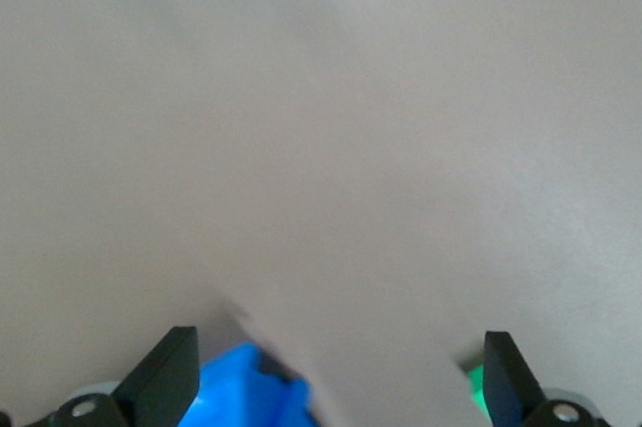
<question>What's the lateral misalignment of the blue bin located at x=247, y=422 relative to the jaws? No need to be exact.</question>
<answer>From here, 0.08 m left.</answer>
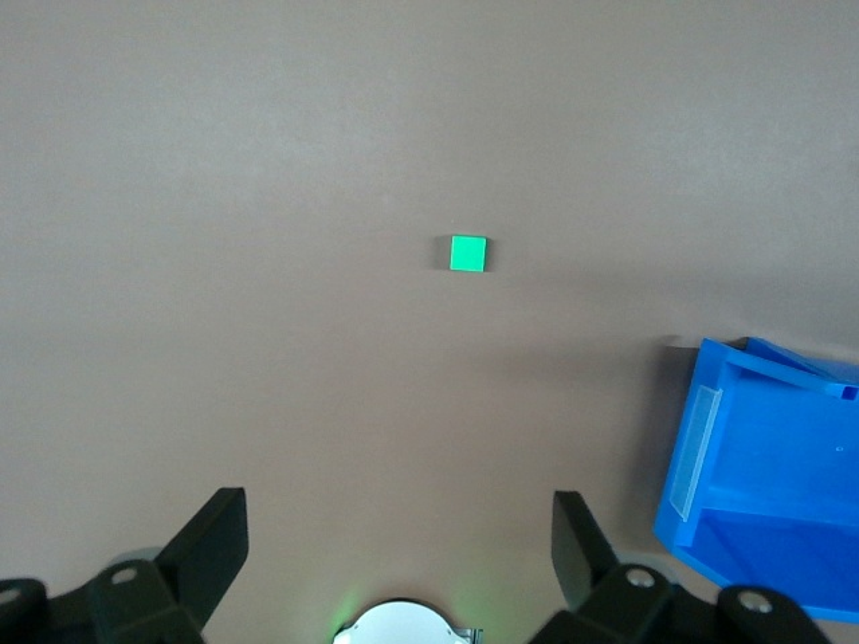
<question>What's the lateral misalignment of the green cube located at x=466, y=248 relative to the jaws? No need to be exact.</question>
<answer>From here, 0.04 m right.</answer>
